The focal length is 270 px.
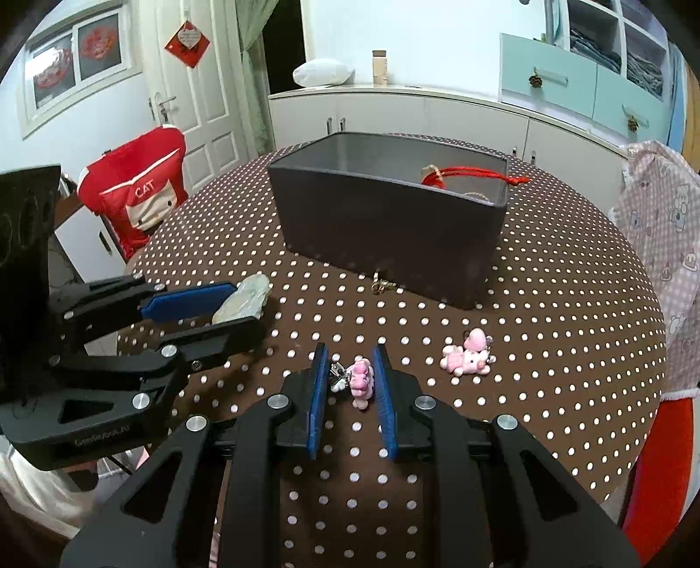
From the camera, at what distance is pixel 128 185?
0.656m

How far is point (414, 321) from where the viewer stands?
0.144m

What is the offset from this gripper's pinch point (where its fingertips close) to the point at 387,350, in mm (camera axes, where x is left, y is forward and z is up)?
(-18, 5, 3)

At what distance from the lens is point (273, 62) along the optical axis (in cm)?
172.0

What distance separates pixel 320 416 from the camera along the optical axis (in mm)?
80

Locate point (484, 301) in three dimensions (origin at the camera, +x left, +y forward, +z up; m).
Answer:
(-0.082, 0.149, -0.010)

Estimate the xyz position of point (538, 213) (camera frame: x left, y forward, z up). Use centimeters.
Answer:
(-19.6, 22.3, 7.4)

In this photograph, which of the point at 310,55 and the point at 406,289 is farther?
the point at 310,55

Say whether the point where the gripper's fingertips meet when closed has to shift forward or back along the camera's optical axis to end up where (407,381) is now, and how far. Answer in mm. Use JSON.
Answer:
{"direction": "back", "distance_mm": 37}

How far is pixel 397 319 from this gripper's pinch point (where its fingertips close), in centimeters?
3.5

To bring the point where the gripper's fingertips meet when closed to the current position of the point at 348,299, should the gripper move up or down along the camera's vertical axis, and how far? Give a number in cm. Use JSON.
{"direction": "up", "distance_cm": 2.8}

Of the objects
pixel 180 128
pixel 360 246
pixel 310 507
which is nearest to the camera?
pixel 310 507

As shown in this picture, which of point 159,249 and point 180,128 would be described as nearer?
point 159,249

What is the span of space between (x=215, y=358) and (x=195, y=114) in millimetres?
2042

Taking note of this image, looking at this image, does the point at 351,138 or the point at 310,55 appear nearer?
the point at 351,138

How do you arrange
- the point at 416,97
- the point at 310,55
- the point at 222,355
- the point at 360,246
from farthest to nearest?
1. the point at 310,55
2. the point at 416,97
3. the point at 360,246
4. the point at 222,355

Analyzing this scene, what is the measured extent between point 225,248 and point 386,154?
0.152 metres

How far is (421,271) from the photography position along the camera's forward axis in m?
0.146

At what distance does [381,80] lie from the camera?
1045 mm

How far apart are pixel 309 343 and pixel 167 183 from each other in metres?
0.959

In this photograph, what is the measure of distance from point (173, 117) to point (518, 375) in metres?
1.999

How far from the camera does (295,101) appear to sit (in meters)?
1.002

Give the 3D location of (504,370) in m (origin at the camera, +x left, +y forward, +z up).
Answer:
(-0.080, 0.118, -0.044)

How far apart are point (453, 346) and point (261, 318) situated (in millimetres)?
107

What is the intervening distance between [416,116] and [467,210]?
3.076 feet

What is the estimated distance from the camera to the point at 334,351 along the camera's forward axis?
135 mm

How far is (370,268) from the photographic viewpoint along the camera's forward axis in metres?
0.165
